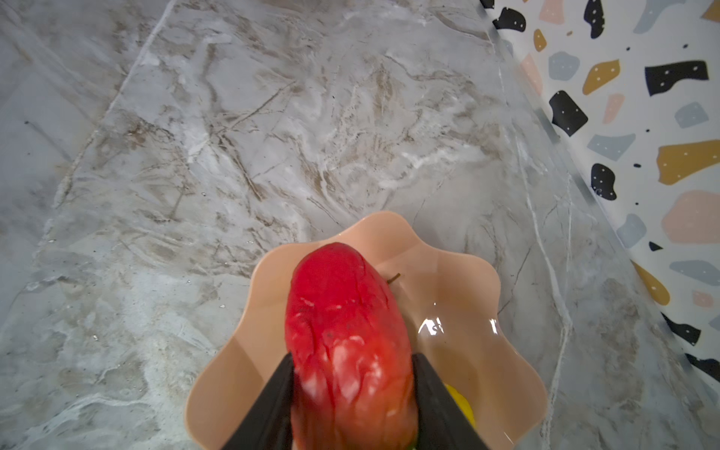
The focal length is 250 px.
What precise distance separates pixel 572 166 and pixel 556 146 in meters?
0.033

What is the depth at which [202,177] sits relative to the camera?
0.251 meters

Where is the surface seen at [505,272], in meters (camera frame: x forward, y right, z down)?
(0.284, 0.170, 0.053)

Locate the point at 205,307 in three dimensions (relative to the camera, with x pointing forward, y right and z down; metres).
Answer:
(0.228, -0.135, 0.073)

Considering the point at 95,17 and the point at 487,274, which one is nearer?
the point at 487,274

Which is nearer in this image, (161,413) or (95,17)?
(161,413)

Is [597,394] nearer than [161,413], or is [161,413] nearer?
[161,413]

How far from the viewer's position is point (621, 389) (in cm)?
27.7

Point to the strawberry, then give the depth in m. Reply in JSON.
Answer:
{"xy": [342, 303], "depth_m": 0.088}

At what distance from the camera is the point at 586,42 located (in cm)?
30.3

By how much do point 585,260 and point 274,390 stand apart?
382 mm

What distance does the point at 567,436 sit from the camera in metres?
0.257

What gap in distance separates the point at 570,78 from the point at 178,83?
476mm

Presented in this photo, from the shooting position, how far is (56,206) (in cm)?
22.5

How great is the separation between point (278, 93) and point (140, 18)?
166 mm

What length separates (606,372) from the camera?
0.278 metres

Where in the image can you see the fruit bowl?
(459, 272)

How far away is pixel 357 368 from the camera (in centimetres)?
7.4

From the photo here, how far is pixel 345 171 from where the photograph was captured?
27.8 cm
